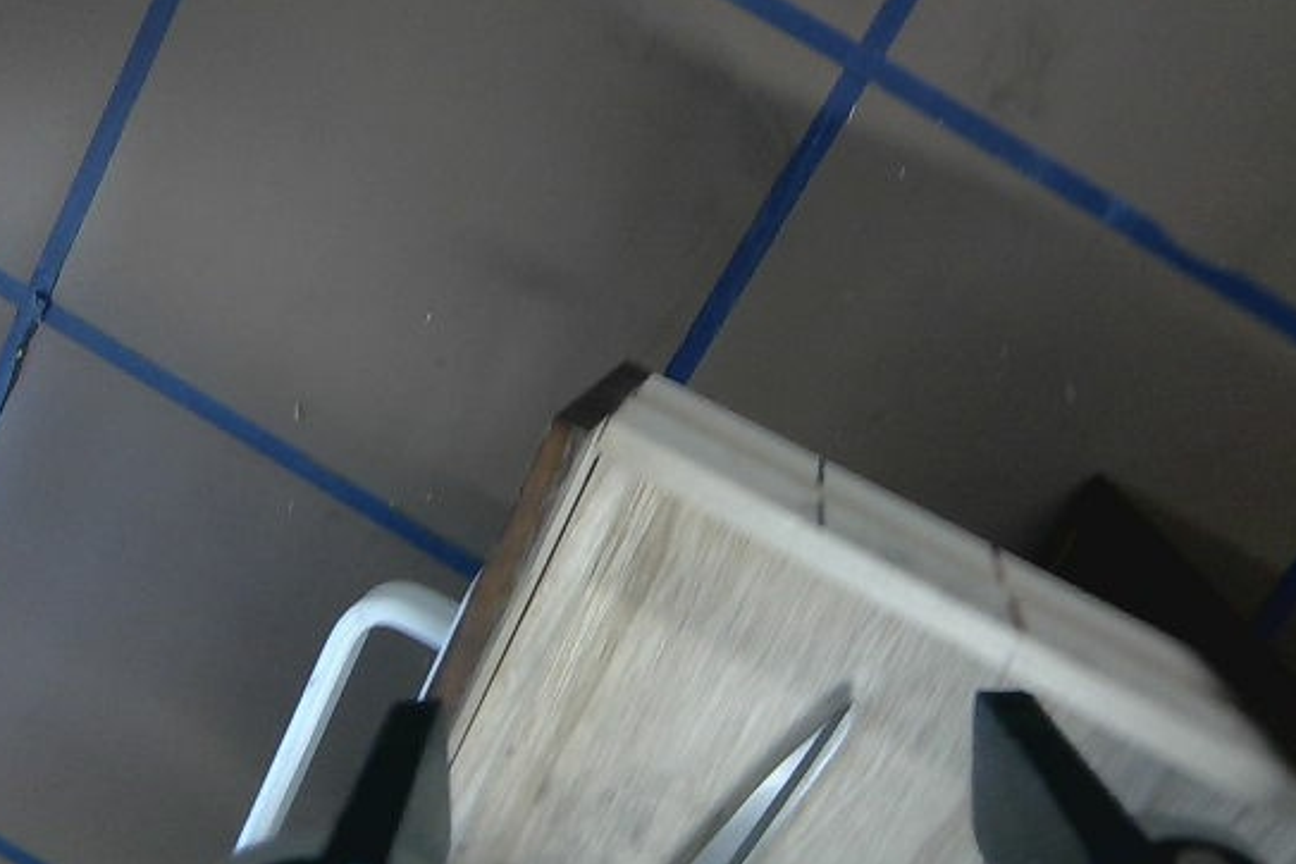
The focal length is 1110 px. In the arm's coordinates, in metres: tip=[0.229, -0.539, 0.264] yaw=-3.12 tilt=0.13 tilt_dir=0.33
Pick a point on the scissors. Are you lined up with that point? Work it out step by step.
Scissors: pixel (717, 860)
Where the gripper would land: (731, 519)
Gap right in the picture: about -0.008 m
Gap up in the picture: about -0.120 m
Picture right, in the arm's axes = (cos(yaw), sin(yaw)) = (cos(-3.12), sin(-3.12)) = (-1.000, -0.022)
Picture up, in the arm's axes = (-sin(yaw), cos(yaw)) = (0.022, -1.000)
Move = gap right * picture right + gap up * picture up = -0.008 * (-1.000, -0.022) + (-0.120) * (0.022, -1.000) = (0.005, 0.120) m
Target = tip + move = (0.229, -0.539) + (0.005, 0.120) = (0.234, -0.419) m
Distance to move = sqrt(0.005^2 + 0.120^2) = 0.120 m
Lined up (within 0.02 m)? 0.120 >= 0.02, so no
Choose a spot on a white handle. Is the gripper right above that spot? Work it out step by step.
White handle: pixel (397, 607)
Where the gripper would land: (731, 519)
Gap right in the picture: about -0.091 m
Gap up in the picture: about -0.032 m
Picture right, in the arm's axes = (cos(yaw), sin(yaw)) = (cos(-3.12), sin(-3.12)) = (-1.000, -0.022)
Picture up, in the arm's axes = (-sin(yaw), cos(yaw)) = (0.022, -1.000)
Move = gap right * picture right + gap up * picture up = -0.091 * (-1.000, -0.022) + (-0.032) * (0.022, -1.000) = (0.090, 0.034) m
Target = tip + move = (0.229, -0.539) + (0.090, 0.034) = (0.319, -0.505) m
Distance to move = sqrt(0.090^2 + 0.034^2) = 0.096 m
Lined up (within 0.02 m)? 0.096 >= 0.02, so no
